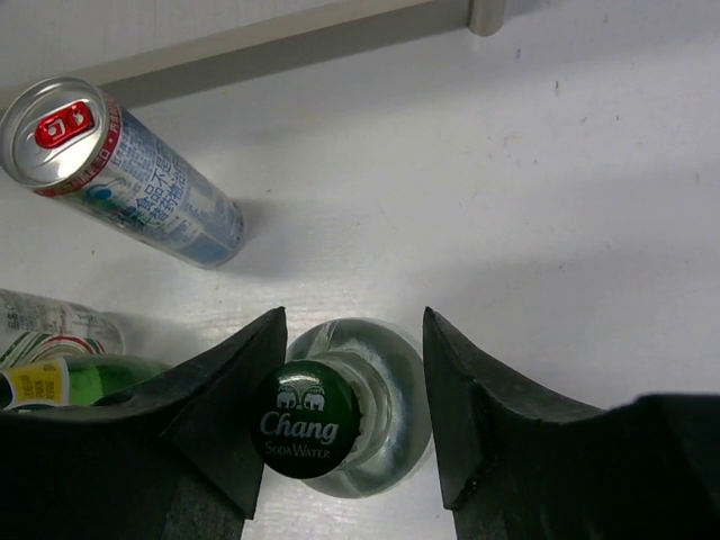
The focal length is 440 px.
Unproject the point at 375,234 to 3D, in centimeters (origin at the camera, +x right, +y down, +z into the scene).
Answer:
(0.4, -2.1, 28.7)

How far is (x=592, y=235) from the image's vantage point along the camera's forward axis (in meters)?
0.265

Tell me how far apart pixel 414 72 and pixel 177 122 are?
18.2cm

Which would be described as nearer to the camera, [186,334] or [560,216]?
[560,216]

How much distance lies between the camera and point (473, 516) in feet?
0.255

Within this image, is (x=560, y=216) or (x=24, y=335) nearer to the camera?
(x=24, y=335)

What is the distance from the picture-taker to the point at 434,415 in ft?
0.361

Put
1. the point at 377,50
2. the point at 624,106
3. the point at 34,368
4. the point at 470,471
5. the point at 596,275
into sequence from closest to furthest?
the point at 470,471, the point at 34,368, the point at 596,275, the point at 624,106, the point at 377,50

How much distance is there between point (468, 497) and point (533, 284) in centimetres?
21.0

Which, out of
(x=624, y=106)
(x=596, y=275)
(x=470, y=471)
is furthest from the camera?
(x=624, y=106)

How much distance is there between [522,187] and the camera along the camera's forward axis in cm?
27.9

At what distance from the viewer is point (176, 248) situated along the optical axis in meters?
0.255

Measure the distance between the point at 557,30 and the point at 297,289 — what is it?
0.821ft

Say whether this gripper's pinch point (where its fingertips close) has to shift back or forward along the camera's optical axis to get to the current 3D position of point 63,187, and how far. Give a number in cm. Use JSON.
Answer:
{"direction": "forward", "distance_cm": 2.8}

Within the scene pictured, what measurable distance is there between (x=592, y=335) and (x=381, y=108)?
20.0 cm

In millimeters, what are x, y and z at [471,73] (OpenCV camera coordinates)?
(71, -134, 304)

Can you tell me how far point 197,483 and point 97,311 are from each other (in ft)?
0.931

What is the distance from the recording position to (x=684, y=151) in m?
0.268

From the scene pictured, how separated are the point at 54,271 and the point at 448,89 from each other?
0.312 meters

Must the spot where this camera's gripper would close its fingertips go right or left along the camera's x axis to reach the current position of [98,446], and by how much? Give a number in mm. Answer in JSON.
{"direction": "left", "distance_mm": 24}

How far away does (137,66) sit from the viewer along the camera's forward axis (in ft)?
0.928

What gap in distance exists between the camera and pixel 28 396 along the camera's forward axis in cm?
16.8

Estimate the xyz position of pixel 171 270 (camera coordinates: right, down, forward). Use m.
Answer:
(-0.137, 0.002, 0.305)

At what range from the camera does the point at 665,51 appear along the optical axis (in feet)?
0.936

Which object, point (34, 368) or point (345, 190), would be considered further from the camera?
point (345, 190)

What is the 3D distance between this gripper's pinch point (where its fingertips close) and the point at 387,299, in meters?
0.127

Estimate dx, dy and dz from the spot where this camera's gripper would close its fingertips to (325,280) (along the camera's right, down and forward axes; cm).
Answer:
(-2.3, -1.0, 13.6)
